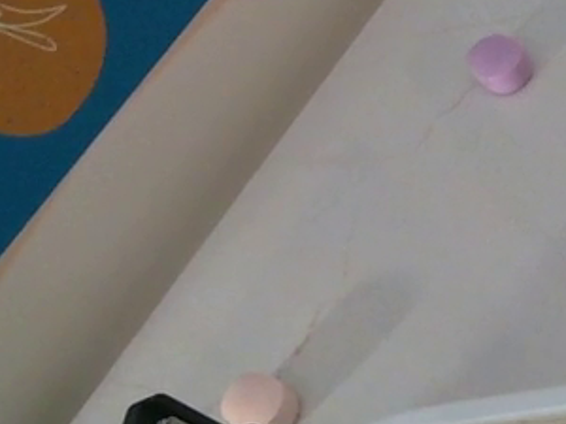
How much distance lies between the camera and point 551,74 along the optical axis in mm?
573

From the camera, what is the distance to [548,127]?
1.777 ft

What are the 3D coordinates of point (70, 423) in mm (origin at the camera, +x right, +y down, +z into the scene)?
(-207, 208, 750)

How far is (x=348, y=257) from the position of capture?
595 mm

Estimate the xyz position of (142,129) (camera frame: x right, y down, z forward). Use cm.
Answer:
(-13.4, -8.0, 73.4)

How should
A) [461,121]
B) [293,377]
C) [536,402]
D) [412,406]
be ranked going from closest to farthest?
[536,402] → [412,406] → [293,377] → [461,121]

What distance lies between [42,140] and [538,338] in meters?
0.462

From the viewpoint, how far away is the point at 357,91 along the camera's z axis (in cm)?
72.8

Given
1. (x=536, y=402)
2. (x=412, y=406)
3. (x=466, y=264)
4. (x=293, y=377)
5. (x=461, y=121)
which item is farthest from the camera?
(x=461, y=121)

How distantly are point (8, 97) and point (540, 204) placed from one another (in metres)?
0.451

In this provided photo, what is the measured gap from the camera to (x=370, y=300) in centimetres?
55.1

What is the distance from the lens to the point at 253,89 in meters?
0.797

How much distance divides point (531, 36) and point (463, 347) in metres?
0.292

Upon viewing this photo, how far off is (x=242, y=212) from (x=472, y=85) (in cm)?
25.0

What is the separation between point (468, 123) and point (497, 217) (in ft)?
0.356

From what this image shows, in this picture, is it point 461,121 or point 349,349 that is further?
point 461,121

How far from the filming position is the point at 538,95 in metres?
0.568

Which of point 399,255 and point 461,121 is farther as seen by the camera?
point 461,121

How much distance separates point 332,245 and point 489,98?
0.178 meters

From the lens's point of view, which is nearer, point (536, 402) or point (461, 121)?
point (536, 402)

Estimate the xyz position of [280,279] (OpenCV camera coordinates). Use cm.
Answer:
(-0.1, 5.7, 63.0)

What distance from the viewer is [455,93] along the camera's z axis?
2.074ft

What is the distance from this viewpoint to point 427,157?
0.606 metres
